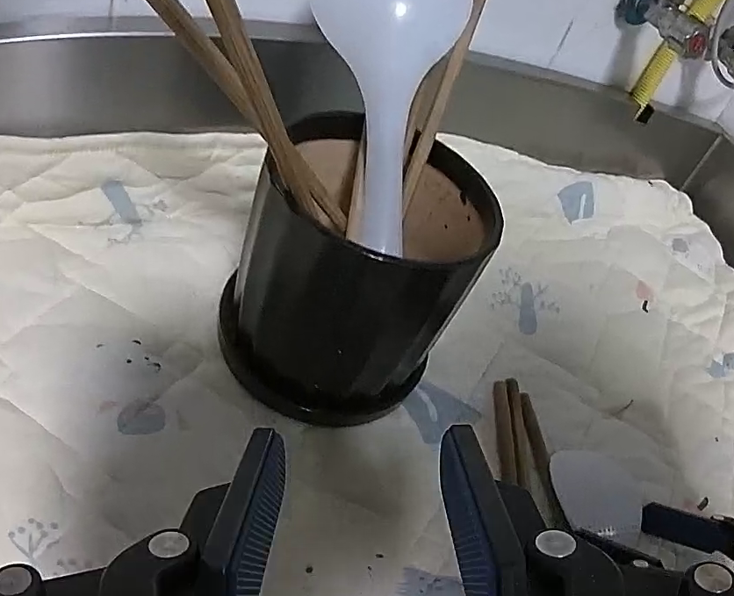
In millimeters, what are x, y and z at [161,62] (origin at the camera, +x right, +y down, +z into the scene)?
(-110, -126, 256)

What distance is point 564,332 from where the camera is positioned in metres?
0.356

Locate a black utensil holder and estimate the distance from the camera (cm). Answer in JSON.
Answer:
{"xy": [357, 319], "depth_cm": 20.6}

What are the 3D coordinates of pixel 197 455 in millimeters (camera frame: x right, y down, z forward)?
(-75, 70, 226)

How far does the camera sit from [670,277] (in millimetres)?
446

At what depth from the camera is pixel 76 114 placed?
25.5 cm

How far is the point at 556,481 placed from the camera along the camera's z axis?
0.270 m

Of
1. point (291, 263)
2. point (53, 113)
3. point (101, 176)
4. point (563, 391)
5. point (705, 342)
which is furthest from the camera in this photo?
point (705, 342)

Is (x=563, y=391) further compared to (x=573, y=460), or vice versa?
(x=563, y=391)

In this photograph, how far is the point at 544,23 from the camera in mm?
360

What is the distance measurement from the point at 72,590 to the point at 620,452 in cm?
31.3

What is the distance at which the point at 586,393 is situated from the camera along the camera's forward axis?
32.6 cm

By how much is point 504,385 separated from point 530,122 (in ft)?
0.729

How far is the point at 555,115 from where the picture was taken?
1.339 feet

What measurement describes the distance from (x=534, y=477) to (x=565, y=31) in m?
0.332

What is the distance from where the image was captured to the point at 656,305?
0.416 metres

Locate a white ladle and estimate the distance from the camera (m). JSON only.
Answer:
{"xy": [392, 42], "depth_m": 0.222}

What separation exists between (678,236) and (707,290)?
73 millimetres

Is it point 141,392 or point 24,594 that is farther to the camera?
point 141,392
